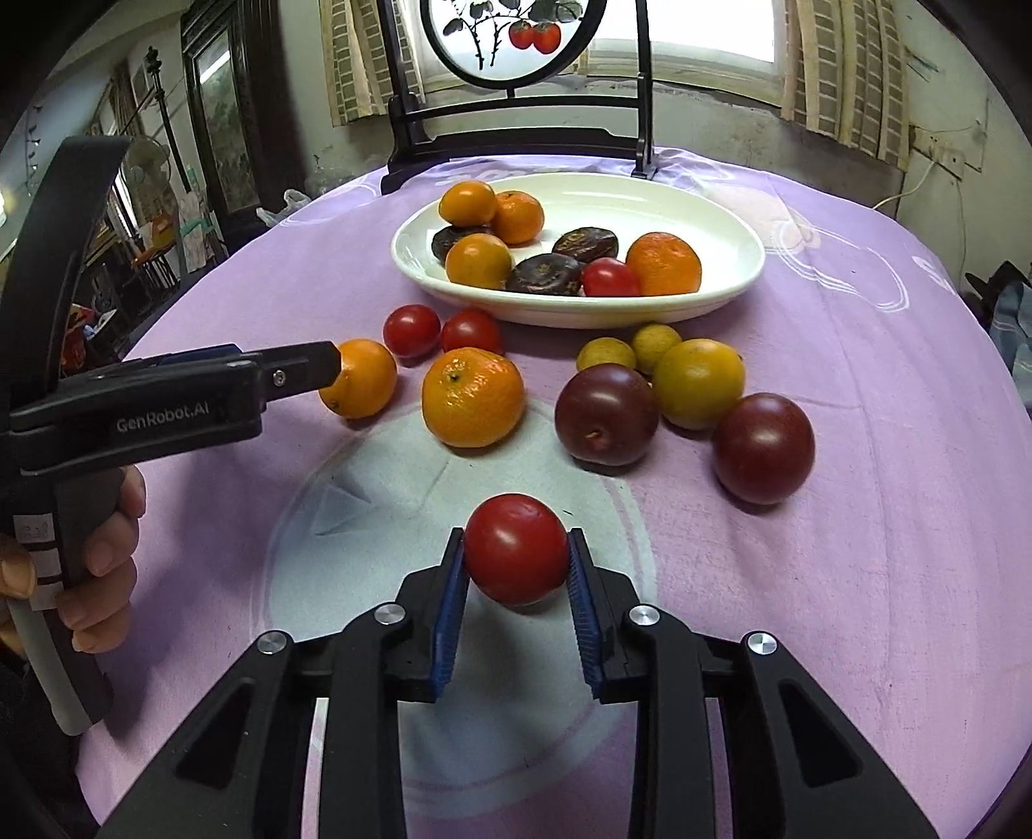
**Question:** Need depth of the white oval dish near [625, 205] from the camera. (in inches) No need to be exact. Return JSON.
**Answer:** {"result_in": 12}

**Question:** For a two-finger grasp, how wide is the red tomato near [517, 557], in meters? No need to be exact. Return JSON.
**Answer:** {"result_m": 0.03}

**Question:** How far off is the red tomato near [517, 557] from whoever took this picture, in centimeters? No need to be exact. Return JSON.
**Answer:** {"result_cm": 10}

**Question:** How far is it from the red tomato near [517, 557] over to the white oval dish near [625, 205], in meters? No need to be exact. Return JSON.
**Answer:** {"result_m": 0.32}

